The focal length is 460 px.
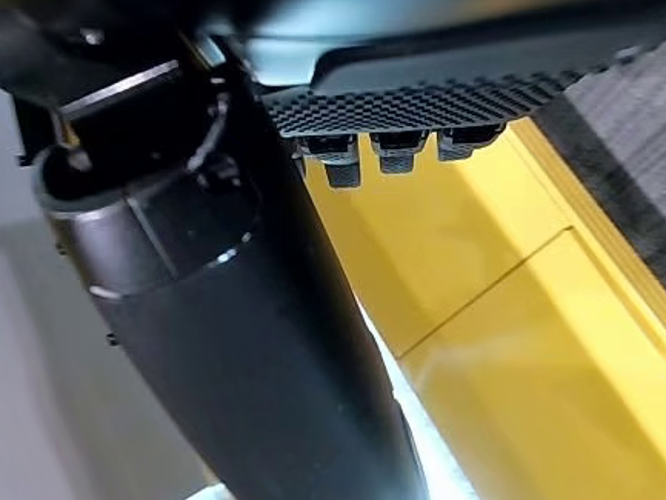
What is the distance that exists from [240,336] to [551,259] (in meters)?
0.544

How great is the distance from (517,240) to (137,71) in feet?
1.864

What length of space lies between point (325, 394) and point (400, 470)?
0.033 meters

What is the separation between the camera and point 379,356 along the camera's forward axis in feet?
0.288

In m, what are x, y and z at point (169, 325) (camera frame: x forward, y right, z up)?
(0.063, -0.022, -0.010)

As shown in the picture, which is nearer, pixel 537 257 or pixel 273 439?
pixel 273 439

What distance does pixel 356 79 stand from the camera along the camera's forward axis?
0.068m

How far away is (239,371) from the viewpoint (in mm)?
66

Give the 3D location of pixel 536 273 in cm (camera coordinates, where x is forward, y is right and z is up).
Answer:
(55.2, 24.6, -2.8)

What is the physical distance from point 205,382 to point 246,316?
12 mm

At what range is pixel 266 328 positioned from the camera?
0.214 ft

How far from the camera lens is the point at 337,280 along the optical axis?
0.250 ft

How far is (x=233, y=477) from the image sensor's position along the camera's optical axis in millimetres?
77

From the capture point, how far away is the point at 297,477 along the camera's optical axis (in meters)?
0.079

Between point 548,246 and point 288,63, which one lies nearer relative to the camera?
point 288,63

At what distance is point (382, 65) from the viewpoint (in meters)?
0.064

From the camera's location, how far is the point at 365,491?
8.7 cm

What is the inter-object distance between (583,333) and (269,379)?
0.553m

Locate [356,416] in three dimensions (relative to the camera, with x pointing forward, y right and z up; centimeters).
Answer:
(8.1, 0.4, -3.0)
